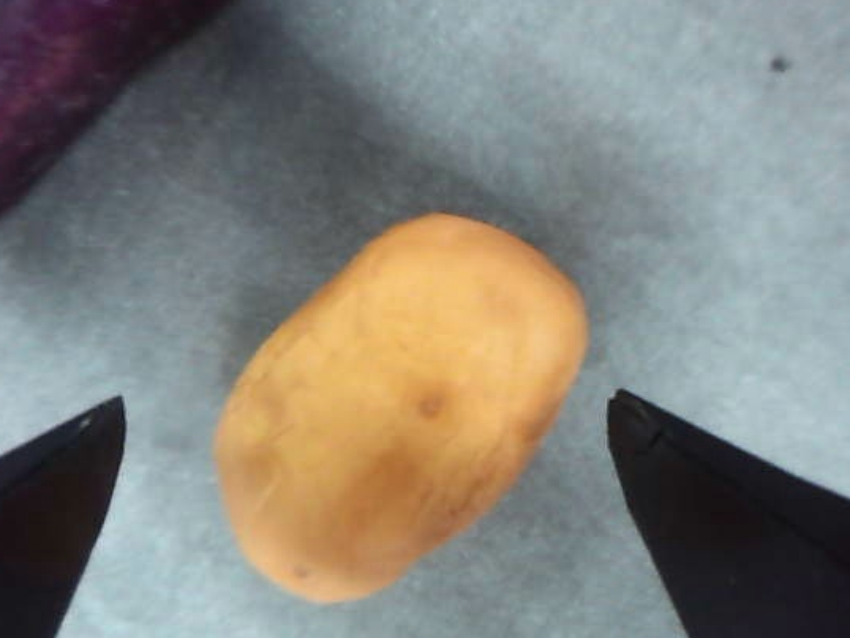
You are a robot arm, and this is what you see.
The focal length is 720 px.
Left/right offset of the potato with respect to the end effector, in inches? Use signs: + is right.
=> 0.3
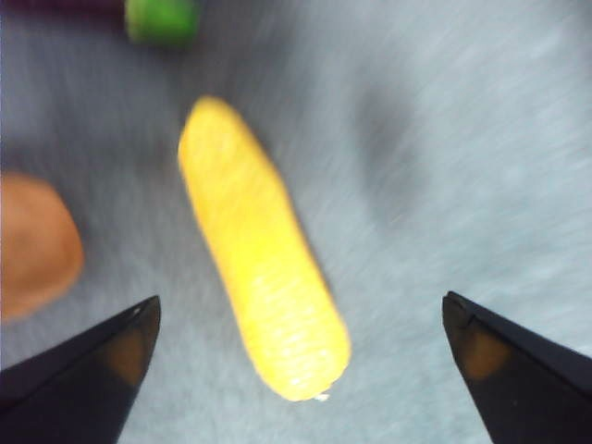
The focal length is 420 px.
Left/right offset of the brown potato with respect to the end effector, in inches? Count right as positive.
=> -3.7
